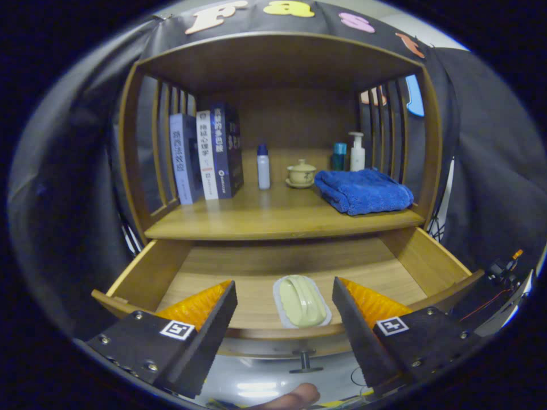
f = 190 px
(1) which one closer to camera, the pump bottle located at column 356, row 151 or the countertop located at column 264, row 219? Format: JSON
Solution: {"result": "countertop"}
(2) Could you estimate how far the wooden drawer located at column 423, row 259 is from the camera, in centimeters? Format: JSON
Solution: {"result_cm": 25}
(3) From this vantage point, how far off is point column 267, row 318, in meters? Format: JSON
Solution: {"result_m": 0.23}
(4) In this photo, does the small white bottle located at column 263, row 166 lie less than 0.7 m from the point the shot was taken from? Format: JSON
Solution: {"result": true}
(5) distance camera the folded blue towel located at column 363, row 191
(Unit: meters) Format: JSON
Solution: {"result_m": 0.31}
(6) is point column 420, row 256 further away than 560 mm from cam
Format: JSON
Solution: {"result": false}
